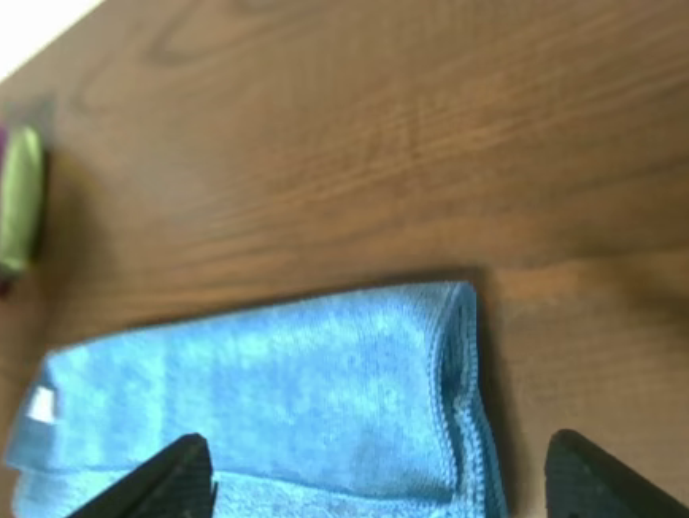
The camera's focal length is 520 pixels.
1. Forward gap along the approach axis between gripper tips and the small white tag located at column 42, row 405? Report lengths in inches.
Roughly 7.7in ahead of the tips.
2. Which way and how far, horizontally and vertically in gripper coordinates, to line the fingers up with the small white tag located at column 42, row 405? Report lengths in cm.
Move the gripper 21.3cm to the left and 13.8cm down.
